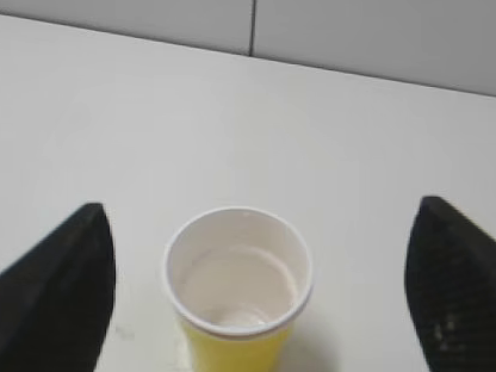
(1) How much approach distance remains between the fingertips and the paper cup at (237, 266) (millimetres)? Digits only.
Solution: 160
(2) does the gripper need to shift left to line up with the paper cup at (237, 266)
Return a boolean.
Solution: True
